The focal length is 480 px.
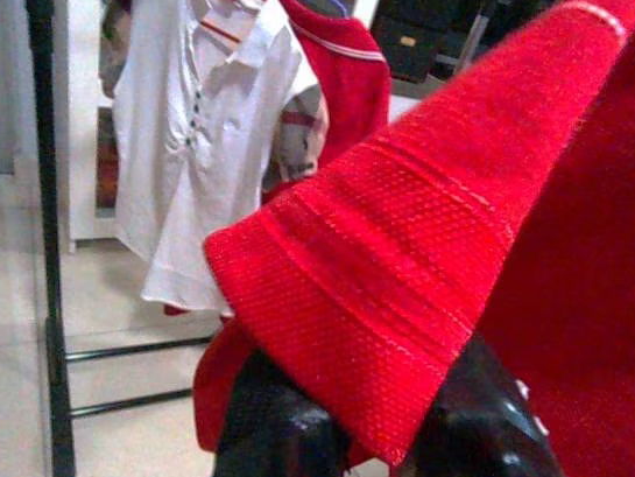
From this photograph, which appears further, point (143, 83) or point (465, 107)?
point (143, 83)

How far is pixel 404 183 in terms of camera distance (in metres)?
0.06

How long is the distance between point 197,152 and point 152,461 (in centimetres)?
55.8

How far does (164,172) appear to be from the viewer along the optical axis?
735mm

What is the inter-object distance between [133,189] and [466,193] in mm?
780

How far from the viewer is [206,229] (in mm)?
775

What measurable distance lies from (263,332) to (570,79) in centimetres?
5.7

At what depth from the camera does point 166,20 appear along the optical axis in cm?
64.6

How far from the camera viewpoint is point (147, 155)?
73.4 centimetres

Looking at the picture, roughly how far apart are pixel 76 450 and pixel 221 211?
0.51 m

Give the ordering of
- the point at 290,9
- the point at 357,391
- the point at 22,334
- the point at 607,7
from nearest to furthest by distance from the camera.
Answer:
the point at 357,391
the point at 607,7
the point at 290,9
the point at 22,334

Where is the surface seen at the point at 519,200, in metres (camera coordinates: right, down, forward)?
(0.028, -0.005, 0.065)

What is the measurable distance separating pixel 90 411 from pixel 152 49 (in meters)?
0.66

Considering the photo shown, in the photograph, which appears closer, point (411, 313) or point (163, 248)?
point (411, 313)

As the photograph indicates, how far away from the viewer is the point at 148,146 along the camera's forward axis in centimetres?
72.7

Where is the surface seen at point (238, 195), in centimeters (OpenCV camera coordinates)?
(-12.1, -6.6, 73.0)

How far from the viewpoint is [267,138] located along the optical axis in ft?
2.19

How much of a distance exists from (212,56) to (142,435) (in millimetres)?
679

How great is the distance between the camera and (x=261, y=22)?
1.982 feet

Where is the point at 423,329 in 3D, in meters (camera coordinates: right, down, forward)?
(0.013, 0.011, 0.058)

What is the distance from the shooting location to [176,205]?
0.76 metres

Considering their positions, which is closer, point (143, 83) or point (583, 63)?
point (583, 63)

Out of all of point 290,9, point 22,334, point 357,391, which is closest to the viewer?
point 357,391
